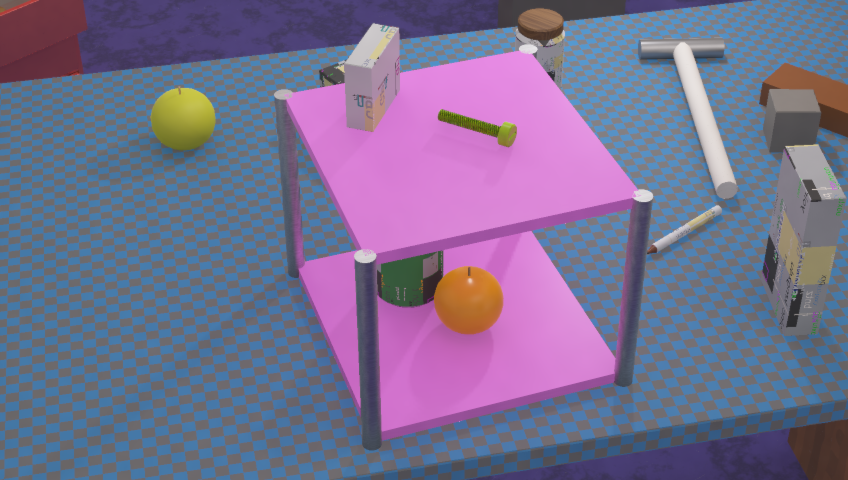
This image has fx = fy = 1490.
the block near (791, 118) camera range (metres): 1.77
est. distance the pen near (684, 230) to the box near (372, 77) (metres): 0.46
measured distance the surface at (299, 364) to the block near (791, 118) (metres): 0.68
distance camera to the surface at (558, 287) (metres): 1.59
